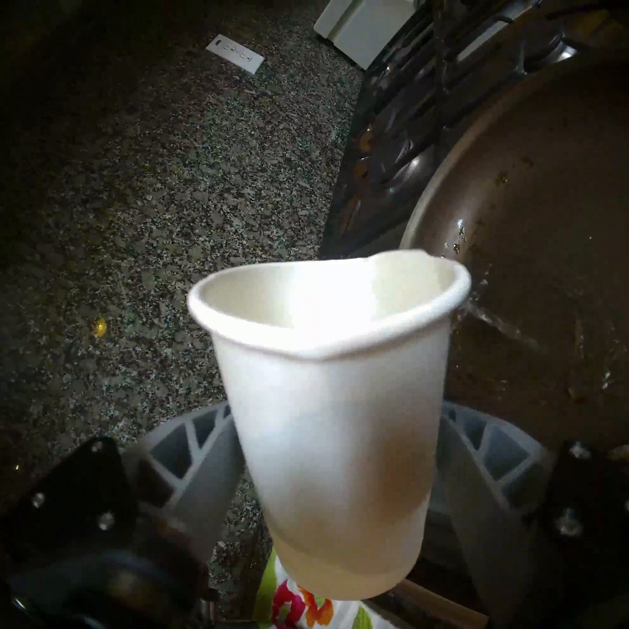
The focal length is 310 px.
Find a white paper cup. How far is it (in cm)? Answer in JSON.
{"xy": [332, 348], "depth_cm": 5.5}
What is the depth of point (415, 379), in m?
0.07
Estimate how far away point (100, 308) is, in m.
0.35
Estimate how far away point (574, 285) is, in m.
0.14
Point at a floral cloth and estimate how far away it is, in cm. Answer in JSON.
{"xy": [284, 606], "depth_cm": 27.7}
